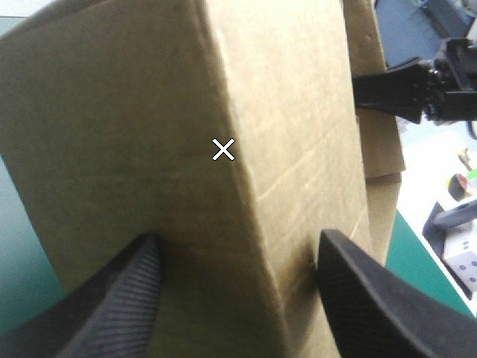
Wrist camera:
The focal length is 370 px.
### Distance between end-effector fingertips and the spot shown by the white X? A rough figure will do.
0.04 m

